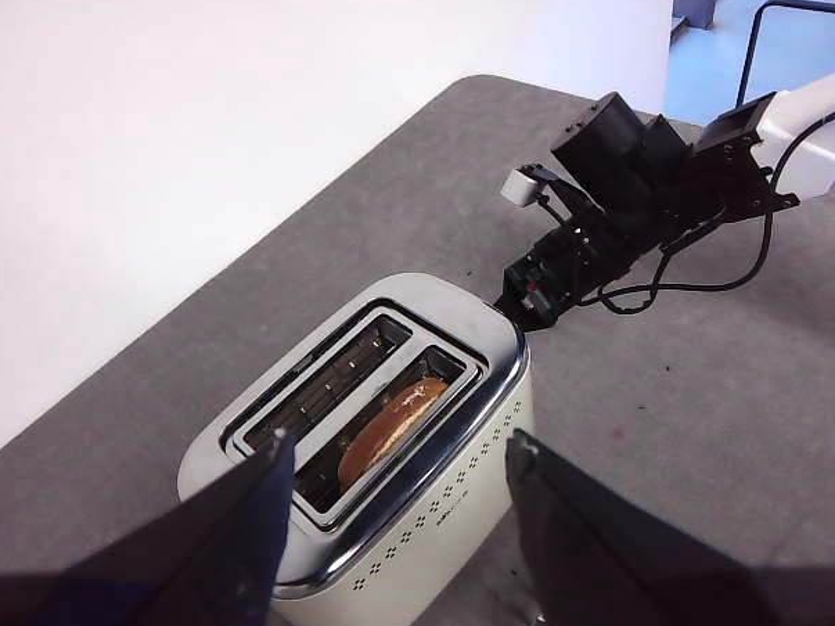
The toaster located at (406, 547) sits 0.309 m from the gripper's fingertips.
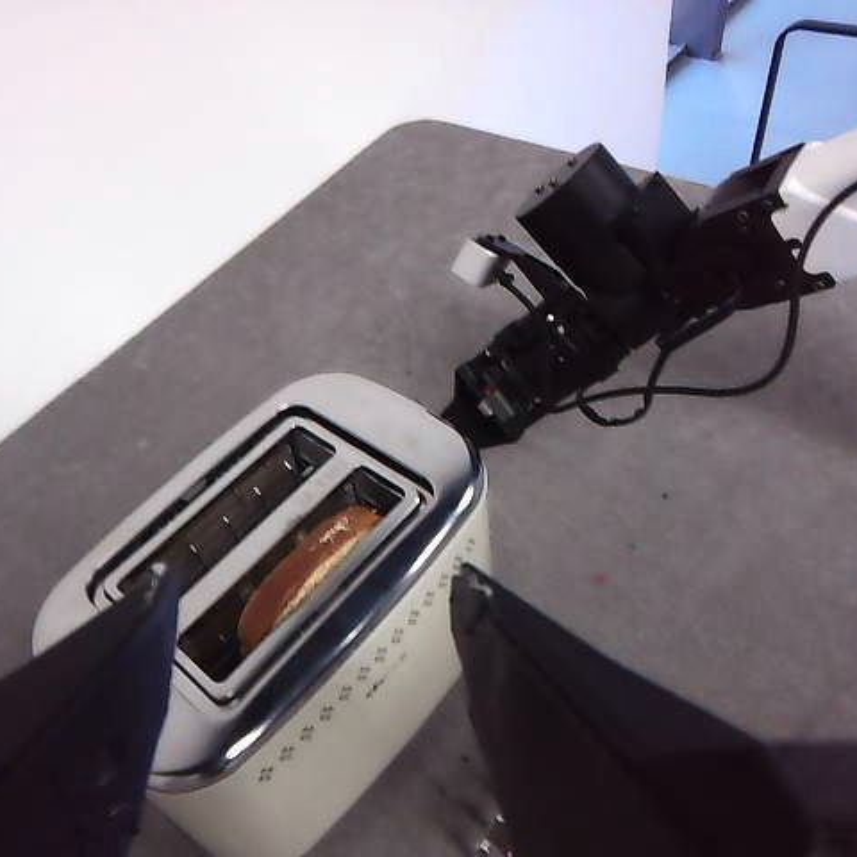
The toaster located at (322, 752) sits 0.327 m from the gripper's fingertips.
